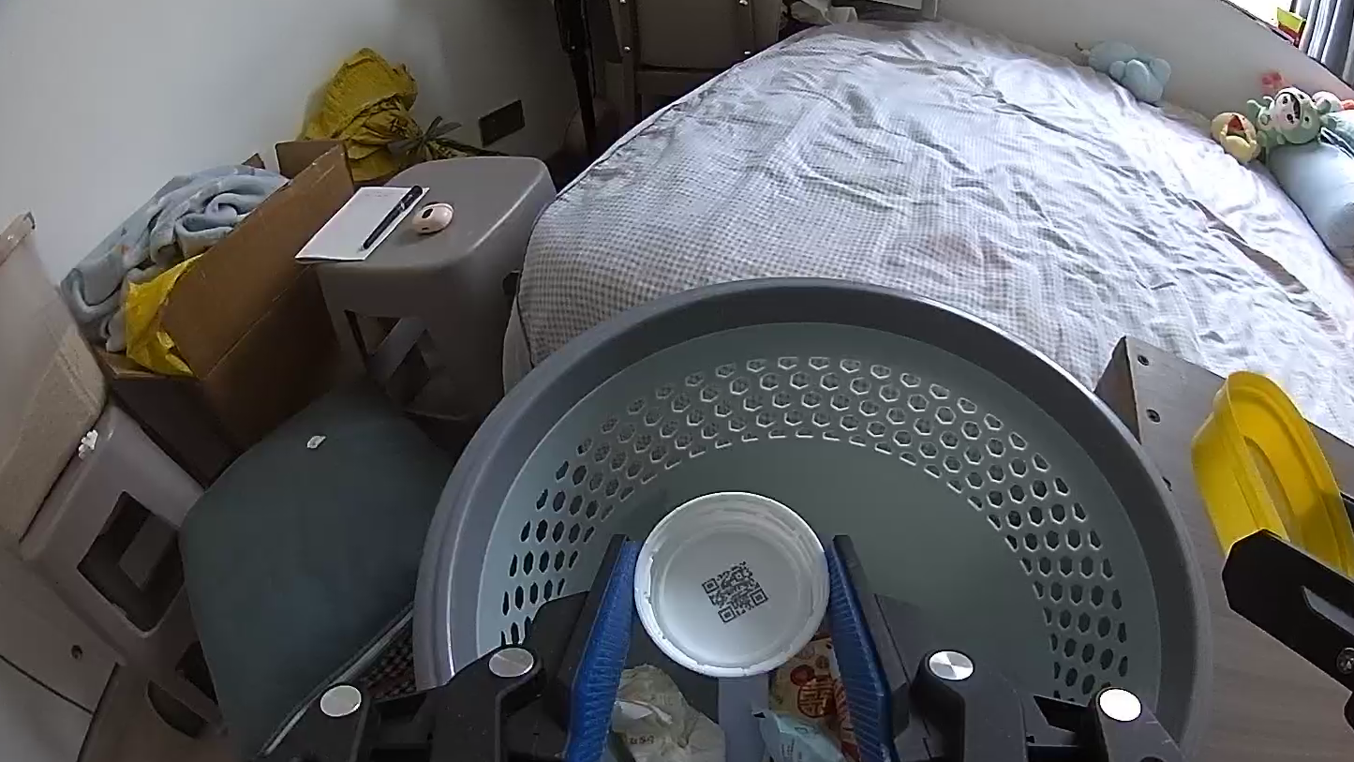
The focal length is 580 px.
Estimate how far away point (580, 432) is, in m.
0.216
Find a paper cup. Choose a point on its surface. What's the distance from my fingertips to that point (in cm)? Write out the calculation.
Where the fingertips would meet: pixel (727, 574), depth ≈ 13.1 cm
Paper cup: pixel (734, 580), depth ≈ 11.8 cm
Ahead = object depth - fingertip depth = 11.8 - 13.1 = -1.3 cm
Right of the fingertips ≈ 0.1 cm
Down from the fingertips ≈ -0.2 cm
Distance = √(ahead² + right² + down²) = √((-1.3)² + 0.1² + (-0.2)²) = 1.3 cm
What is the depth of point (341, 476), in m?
0.529
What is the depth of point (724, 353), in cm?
24.6
